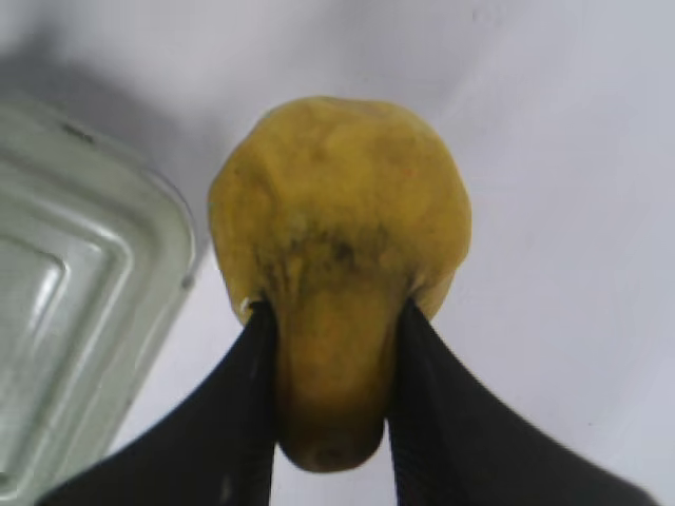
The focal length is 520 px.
For the log: distance between the spot at pixel (91, 302) and the pear at (338, 211)? Roughly 14.3 centimeters.
how far away is the spot at pixel (140, 232) from the spot at pixel (483, 157) Estimated: 15.8 centimeters.
Next, the distance between the spot at pixel (488, 332) and the spot at pixel (367, 25). Best guess: 16.5 centimeters.
Depth of the pear at (338, 211) from the viewer? It's roughly 10.8 centimeters from the lens.
Say which is more distant from the camera: the spot at pixel (91, 302) or the spot at pixel (483, 157). It would be the spot at pixel (483, 157).
the depth at the spot at pixel (140, 232)? The spot at pixel (140, 232) sits about 20.2 centimeters away.
How far away from the viewer does the spot at pixel (367, 25) sit? 22.3 centimeters, roughly.
